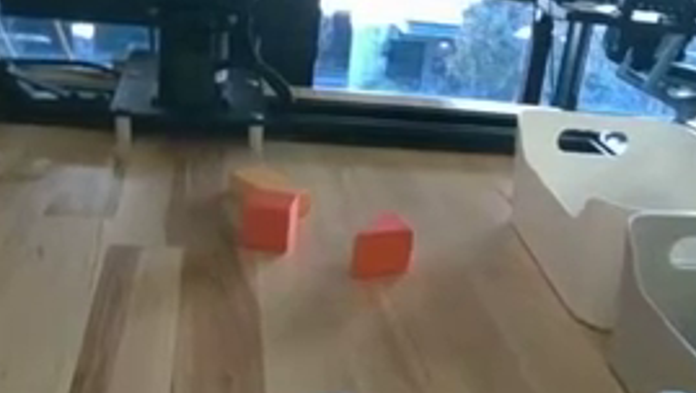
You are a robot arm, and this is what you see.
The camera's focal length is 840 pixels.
what depth is the surface at (81,283) at 48.1 cm
What's the camera's distance to the surface at (549,267)? 54.4 cm
How far is it from the surface at (81,283) over to the surface at (260,236)? 11.5 cm
Which would the camera see as farther away: the surface at (567,241) or the surface at (213,148)? the surface at (213,148)
What's the z-distance of the surface at (159,205) from the camera? 59.4 cm
